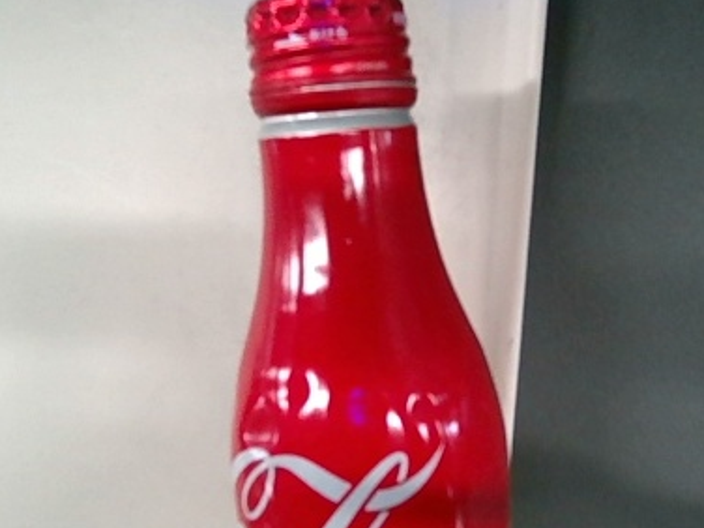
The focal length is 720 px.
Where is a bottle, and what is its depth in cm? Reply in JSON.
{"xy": [371, 440], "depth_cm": 11.0}
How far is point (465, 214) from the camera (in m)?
0.195
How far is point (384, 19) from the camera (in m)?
0.111
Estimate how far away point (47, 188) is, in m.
0.208
